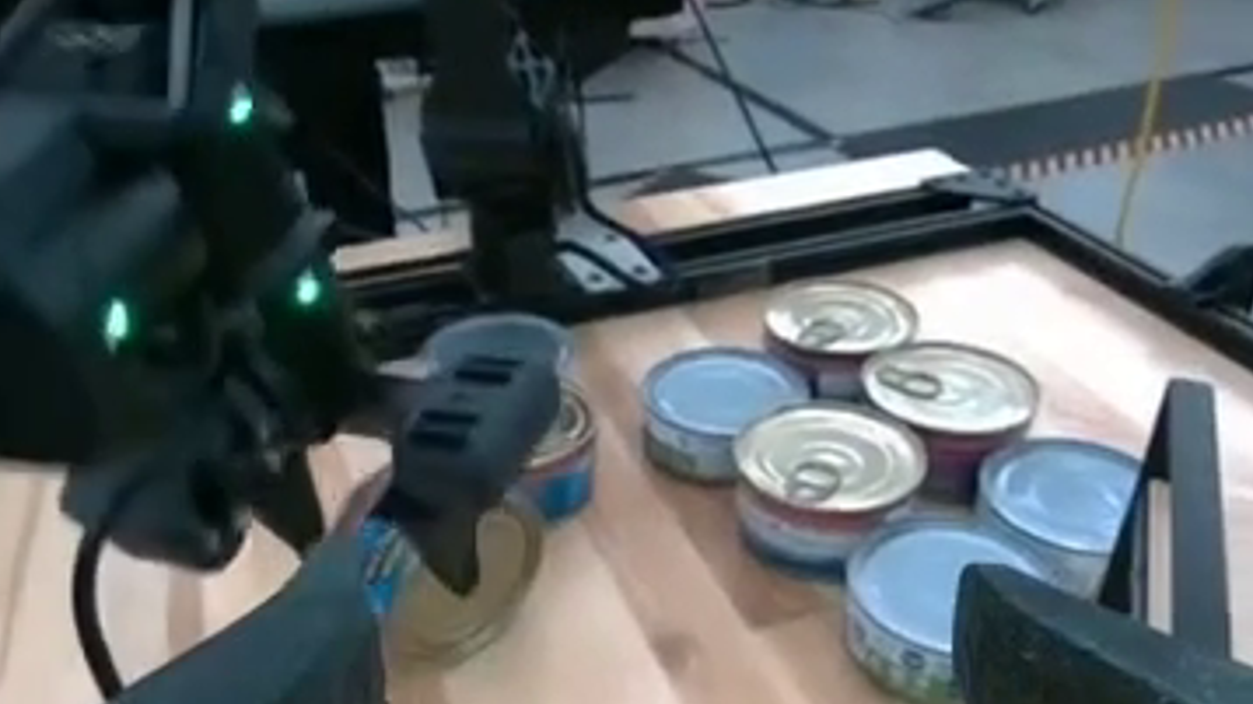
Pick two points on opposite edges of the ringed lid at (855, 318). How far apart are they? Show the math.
Actual size ≈ 8.2 cm
Endpoints: (764, 318), (915, 318)
Apparent size = 915 - 764 = 151 px
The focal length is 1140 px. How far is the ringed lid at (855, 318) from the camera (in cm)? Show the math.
Depth = focal length · actual size / apparent size = 1140 · 8.2 / 151 = 61.9 cm
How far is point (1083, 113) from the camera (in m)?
3.61
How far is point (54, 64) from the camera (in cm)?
28.1
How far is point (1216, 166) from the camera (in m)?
3.19
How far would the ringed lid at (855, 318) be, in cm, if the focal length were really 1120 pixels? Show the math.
Depth = focal length · actual size / apparent size = 1120 · 8.2 / 151 = 60.8 cm
